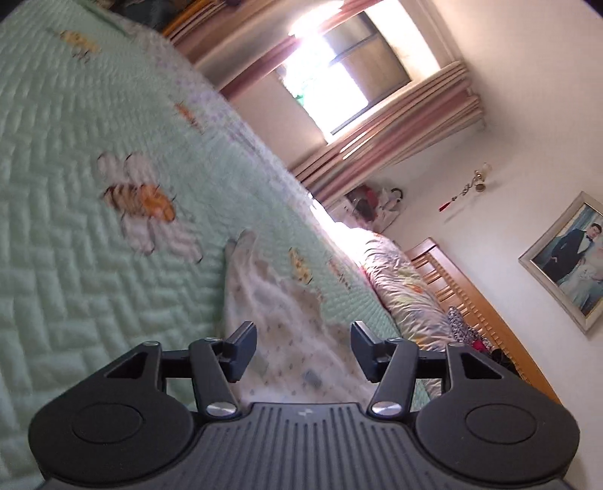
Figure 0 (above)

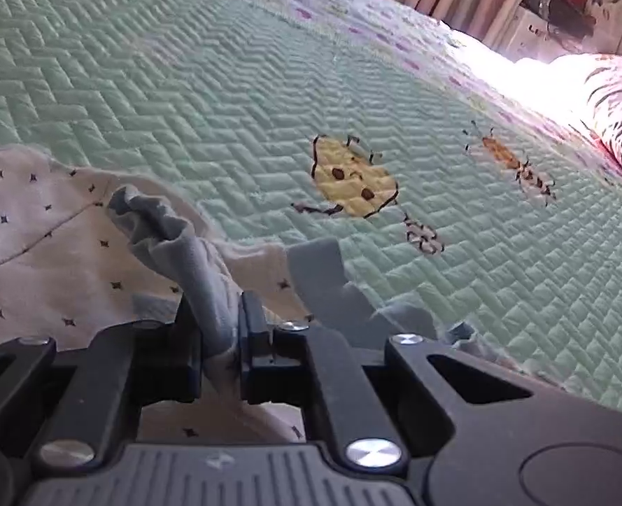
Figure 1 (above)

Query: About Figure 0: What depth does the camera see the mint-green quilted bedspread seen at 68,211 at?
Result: 0.4 feet
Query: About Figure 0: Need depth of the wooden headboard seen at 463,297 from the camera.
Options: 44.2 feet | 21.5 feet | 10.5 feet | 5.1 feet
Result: 5.1 feet
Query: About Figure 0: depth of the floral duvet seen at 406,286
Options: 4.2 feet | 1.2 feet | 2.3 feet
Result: 4.2 feet
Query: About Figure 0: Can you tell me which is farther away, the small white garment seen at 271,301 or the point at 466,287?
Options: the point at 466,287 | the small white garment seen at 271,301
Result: the point at 466,287
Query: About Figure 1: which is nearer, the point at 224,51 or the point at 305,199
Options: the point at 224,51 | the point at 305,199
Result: the point at 305,199
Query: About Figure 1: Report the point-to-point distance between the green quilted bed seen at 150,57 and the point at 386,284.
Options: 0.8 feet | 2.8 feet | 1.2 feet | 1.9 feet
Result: 0.8 feet
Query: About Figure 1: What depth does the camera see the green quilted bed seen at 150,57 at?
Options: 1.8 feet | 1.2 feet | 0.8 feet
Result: 1.2 feet
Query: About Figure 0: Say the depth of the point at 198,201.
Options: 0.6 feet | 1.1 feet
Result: 1.1 feet
